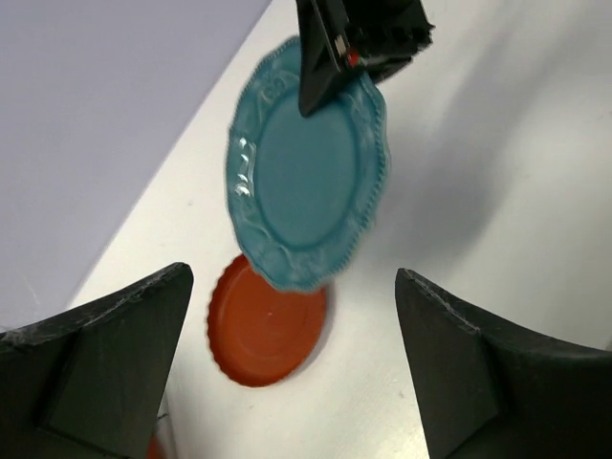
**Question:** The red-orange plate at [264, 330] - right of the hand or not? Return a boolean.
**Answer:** False

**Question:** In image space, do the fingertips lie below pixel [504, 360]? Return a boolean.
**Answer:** False

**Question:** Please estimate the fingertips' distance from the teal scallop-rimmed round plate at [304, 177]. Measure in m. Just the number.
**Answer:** 0.171

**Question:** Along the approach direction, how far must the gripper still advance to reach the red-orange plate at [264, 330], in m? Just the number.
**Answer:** 0.115

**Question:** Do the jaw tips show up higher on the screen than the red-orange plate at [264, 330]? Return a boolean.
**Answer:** True

